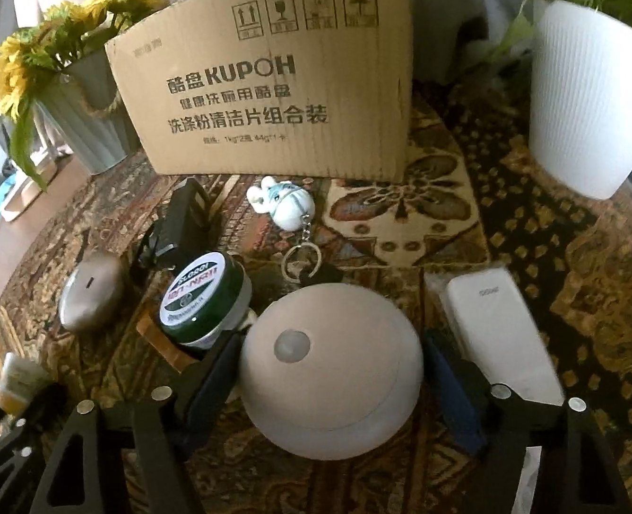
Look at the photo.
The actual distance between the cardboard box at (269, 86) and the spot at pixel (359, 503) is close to eight inches.
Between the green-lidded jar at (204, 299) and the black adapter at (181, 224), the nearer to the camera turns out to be the green-lidded jar.
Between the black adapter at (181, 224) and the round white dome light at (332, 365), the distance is five inches.
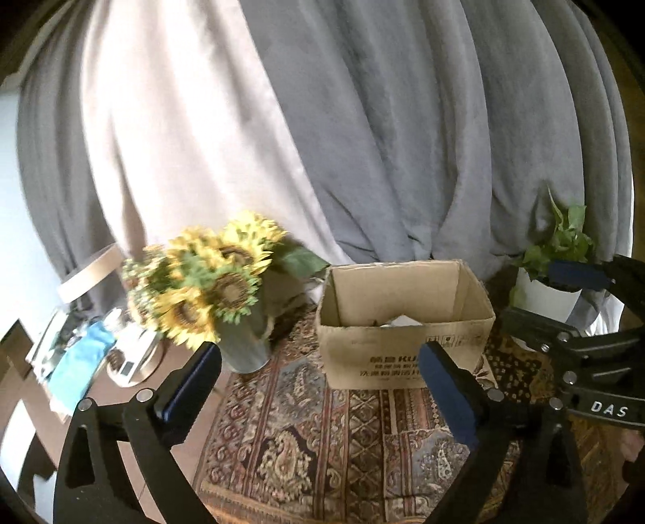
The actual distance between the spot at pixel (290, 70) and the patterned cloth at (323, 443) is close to twenty-two inches.
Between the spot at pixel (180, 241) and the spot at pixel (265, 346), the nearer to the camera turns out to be the spot at pixel (180, 241).
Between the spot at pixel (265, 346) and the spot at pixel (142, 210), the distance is fifteen inches.
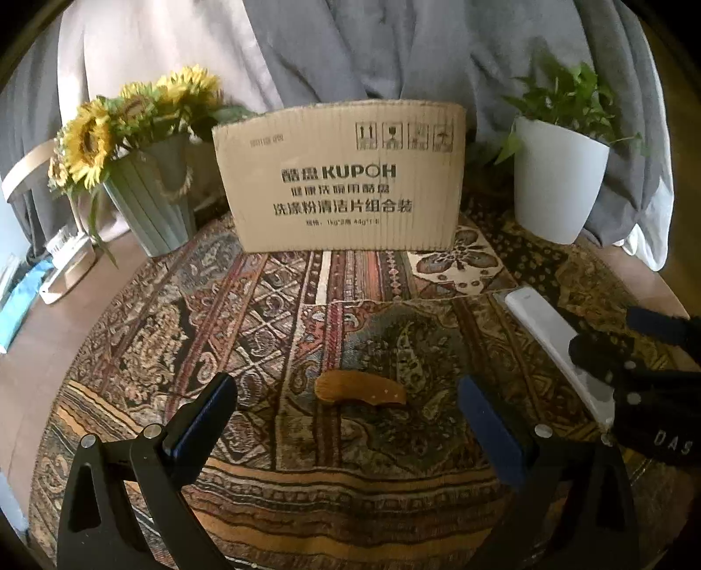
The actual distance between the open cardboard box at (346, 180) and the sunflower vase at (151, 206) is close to ten inches.
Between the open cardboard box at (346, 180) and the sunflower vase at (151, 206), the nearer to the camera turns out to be the open cardboard box.
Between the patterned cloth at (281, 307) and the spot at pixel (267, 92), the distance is fifteen inches.
